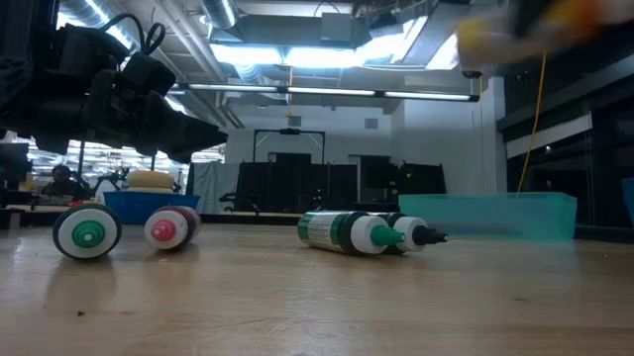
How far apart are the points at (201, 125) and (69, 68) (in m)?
0.167
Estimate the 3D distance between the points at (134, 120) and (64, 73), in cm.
11.8
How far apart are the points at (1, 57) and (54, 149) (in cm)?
11.6
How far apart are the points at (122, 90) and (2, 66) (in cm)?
16.3
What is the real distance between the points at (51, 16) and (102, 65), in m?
0.106
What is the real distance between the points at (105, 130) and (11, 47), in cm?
21.2
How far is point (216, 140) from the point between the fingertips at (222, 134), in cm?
1.6
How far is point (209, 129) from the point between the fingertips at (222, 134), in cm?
2.0
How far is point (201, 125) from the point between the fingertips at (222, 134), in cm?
2.7
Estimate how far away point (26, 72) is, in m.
0.355
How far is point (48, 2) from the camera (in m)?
0.401
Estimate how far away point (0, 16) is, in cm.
40.5
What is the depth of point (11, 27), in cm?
37.7
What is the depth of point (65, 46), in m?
0.373
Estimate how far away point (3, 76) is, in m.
0.352
